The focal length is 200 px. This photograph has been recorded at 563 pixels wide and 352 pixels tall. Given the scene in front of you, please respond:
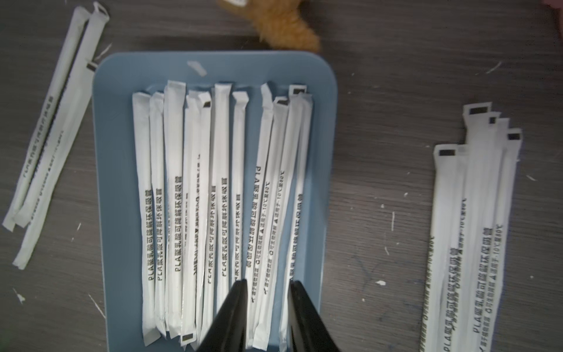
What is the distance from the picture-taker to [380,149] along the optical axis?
0.558 feet

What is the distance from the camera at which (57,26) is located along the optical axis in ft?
0.64

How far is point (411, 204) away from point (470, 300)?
95 mm

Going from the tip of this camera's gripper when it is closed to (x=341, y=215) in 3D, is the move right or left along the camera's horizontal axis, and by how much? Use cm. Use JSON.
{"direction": "right", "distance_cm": 6.1}

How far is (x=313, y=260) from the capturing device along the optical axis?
16.5cm

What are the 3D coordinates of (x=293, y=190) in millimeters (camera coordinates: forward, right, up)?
(175, 17, -11)

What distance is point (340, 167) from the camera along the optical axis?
0.18 metres

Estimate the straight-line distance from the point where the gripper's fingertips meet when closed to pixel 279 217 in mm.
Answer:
85

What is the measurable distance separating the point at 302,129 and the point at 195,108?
9.5 centimetres

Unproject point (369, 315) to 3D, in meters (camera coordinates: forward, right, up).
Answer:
(0.188, 0.092, -0.124)

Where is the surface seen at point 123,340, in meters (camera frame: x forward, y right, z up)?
(0.187, -0.142, -0.145)

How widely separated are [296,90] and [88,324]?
341mm

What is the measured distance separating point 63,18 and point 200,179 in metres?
0.20

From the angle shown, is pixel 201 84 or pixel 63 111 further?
pixel 63 111

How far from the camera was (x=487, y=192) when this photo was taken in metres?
0.16

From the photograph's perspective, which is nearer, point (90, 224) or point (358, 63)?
point (358, 63)

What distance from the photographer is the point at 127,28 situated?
7.36 inches

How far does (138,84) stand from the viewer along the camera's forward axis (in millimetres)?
169

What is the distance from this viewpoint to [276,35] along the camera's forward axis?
0.451 ft

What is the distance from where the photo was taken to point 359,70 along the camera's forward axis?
0.17 meters

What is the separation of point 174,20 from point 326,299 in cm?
28.4

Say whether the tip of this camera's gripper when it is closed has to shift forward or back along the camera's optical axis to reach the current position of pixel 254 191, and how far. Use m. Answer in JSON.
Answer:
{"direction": "forward", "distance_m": 0.086}

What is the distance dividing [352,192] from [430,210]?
0.07m

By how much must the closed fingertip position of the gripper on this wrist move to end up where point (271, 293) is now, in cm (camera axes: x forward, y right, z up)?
(9.4, -0.3, -5.4)
